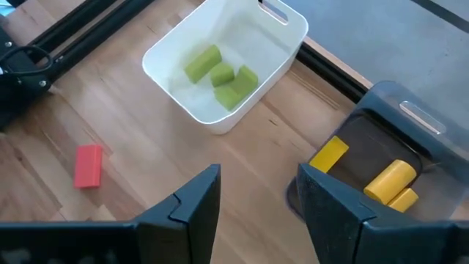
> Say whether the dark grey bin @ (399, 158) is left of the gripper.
No
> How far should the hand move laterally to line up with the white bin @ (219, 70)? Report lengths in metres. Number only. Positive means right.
-0.040
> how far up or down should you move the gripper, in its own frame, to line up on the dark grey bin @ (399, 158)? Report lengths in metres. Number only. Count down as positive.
0.094
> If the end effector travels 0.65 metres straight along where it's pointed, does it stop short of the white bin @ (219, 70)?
No
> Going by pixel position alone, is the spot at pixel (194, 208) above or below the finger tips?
Below
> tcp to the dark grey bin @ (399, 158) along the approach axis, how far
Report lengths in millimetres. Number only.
200
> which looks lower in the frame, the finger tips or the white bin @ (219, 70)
The finger tips
